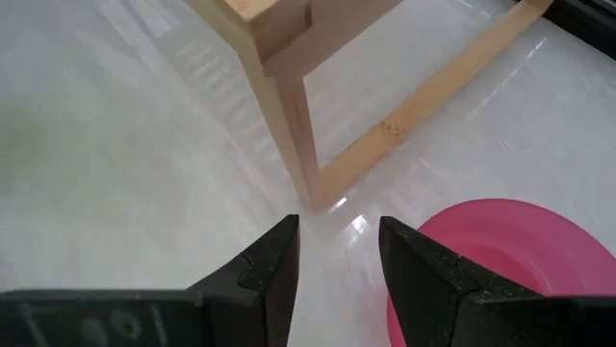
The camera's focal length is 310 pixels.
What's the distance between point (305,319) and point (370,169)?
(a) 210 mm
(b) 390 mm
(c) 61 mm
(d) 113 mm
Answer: d
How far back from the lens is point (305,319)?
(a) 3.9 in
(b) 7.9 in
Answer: b
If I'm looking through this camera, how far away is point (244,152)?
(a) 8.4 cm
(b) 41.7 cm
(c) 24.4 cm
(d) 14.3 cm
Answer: c
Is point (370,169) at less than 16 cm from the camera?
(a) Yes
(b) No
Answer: b
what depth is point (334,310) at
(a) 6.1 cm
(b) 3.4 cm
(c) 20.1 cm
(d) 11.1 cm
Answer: c
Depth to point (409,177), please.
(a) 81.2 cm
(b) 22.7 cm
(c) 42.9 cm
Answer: b
